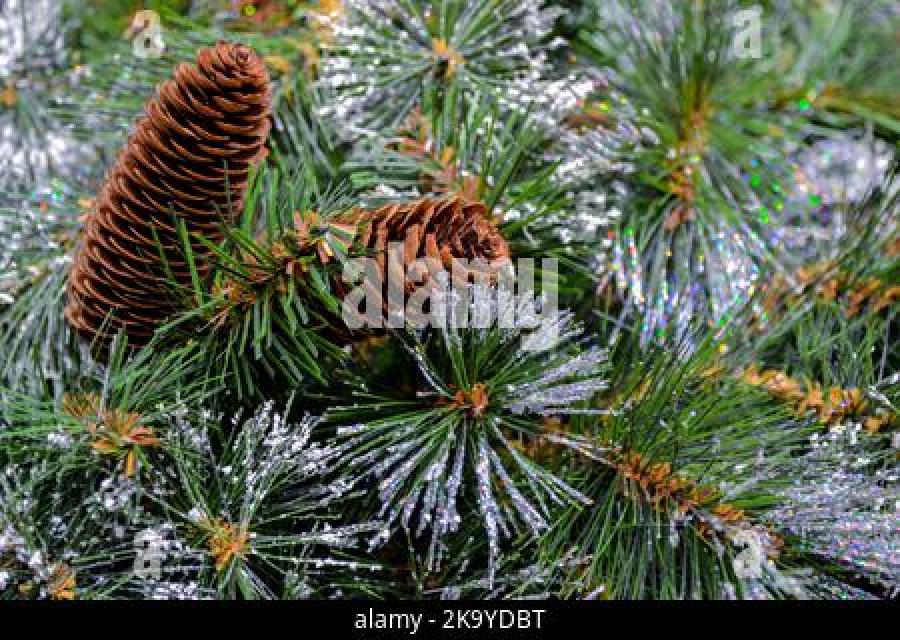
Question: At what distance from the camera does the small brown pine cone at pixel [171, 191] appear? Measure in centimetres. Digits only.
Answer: 45.8

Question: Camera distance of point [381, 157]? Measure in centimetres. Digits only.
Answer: 51.0

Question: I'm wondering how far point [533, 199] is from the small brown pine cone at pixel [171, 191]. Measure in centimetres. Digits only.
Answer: 10.9

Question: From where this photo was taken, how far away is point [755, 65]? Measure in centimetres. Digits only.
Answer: 56.3

